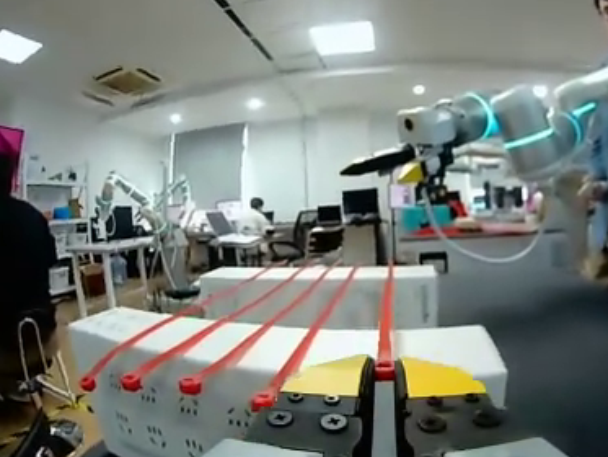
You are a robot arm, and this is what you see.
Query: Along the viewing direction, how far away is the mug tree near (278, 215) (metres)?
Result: Not in the image.
Query: Point to any blocks.
Result: (269, 377)
